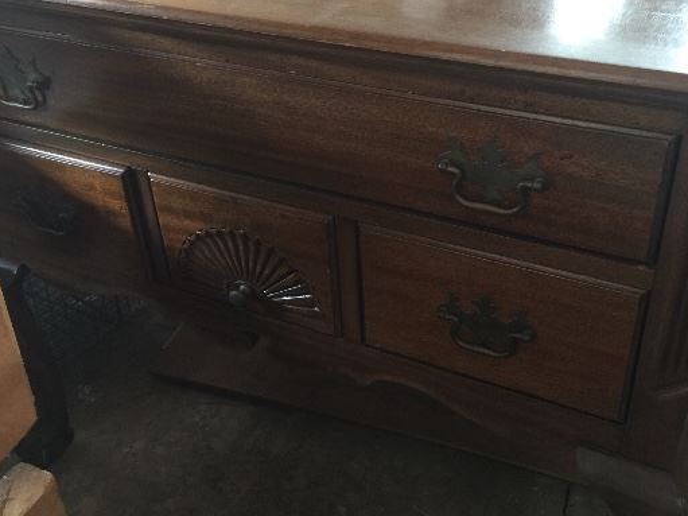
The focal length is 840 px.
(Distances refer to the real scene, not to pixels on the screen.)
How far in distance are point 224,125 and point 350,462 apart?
0.59 m

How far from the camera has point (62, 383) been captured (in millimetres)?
1272

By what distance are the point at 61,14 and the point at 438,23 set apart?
1.29ft

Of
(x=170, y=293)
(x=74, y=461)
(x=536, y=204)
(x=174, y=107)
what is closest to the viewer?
(x=536, y=204)

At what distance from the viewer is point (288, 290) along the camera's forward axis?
0.93 m

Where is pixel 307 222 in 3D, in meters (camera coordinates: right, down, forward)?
(-0.04, -0.04, 0.85)

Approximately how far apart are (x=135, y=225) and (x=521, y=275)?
46 centimetres

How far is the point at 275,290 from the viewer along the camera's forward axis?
94 cm

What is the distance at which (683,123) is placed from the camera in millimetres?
617

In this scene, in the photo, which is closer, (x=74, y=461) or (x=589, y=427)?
(x=589, y=427)

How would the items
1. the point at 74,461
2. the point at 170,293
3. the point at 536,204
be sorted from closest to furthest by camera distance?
the point at 536,204 < the point at 170,293 < the point at 74,461

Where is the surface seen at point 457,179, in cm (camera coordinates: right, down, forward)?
(10, -7, 73)

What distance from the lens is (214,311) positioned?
3.35 feet

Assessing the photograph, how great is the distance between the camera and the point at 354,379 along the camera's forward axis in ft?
3.15

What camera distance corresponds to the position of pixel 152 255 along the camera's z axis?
1009 mm

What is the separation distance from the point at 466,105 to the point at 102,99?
16.3 inches

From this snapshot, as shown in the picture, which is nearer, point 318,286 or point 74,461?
point 318,286

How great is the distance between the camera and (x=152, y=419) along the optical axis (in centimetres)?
131

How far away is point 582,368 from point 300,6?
0.42m

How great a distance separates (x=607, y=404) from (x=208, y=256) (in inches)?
18.0

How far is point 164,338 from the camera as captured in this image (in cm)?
146

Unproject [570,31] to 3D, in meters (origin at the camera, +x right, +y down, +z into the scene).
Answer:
(0.18, -0.18, 0.67)

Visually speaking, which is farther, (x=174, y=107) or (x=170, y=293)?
(x=170, y=293)
